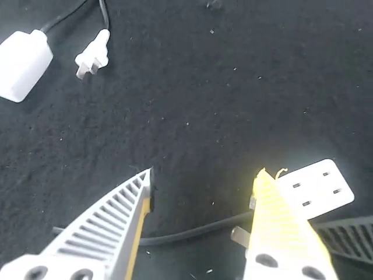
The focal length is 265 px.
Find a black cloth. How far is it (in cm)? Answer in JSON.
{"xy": [233, 87], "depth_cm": 22.2}
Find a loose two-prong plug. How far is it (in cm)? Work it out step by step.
Position in the image: (90, 55)
Edge pixels: (86, 47), (105, 65)
Size in the image = sqrt((105 - 86)^2 + (65 - 47)^2) = 26 px
Real size ≈ 2.1 cm
Distance = focal length * real size / size in the image = 265 * 2.1 / 26 = 21.4 cm
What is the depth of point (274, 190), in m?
0.103
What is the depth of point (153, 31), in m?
0.244
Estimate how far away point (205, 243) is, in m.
0.167
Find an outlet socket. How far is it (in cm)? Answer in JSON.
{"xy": [23, 55], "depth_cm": 19.2}
